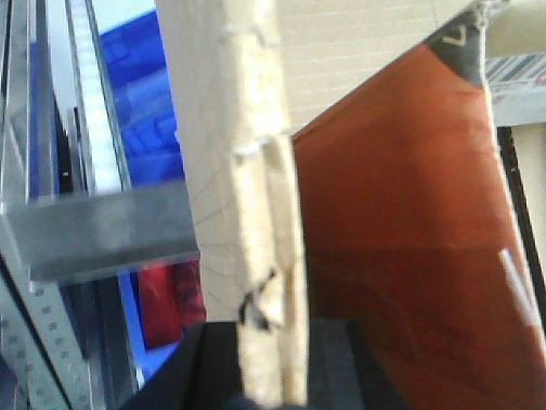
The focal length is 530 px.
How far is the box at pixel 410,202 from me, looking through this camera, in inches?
6.0 in
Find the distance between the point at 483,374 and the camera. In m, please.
0.140 m
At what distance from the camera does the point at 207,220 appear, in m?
0.143 m
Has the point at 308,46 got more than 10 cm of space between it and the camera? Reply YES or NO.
YES
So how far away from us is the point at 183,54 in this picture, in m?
0.131 m
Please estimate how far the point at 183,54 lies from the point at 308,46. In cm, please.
16.2 cm
